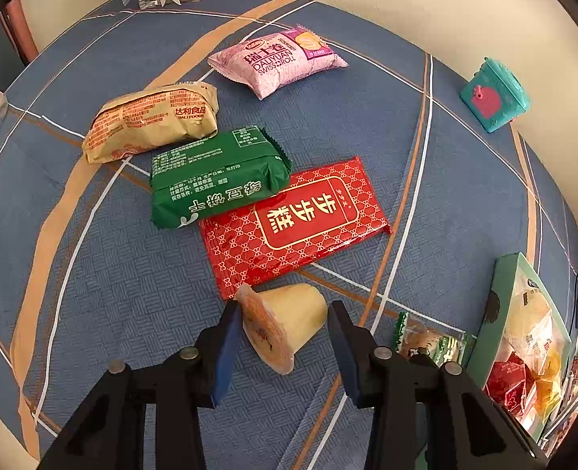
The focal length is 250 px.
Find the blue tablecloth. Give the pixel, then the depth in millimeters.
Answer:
(84, 250), 120 millimeters

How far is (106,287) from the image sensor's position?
0.12 meters

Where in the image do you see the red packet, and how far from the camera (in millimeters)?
(296, 226), 139 millimeters

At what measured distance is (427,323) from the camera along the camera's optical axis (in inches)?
5.78

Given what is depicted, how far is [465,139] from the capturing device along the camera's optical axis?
0.20m

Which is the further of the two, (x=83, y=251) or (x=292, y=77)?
(x=292, y=77)

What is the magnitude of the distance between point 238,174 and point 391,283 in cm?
11.6

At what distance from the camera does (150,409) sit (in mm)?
102

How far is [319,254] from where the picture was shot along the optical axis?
0.14 meters

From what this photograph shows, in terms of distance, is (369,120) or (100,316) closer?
(100,316)

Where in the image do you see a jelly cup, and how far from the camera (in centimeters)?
[284, 326], 9.9 centimeters

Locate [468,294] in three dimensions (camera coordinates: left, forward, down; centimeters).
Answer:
(-14.8, 15.9, 4.7)

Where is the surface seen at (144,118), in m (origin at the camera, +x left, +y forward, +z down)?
(0.085, 0.116, -0.071)

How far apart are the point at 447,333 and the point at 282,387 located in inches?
5.04

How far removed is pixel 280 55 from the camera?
5.88 inches

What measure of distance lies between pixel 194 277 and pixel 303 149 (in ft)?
0.36

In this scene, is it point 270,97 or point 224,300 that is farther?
point 270,97

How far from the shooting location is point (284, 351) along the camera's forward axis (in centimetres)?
9.9

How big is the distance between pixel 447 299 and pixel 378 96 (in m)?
0.18

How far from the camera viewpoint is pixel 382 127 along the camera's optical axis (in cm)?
18.2
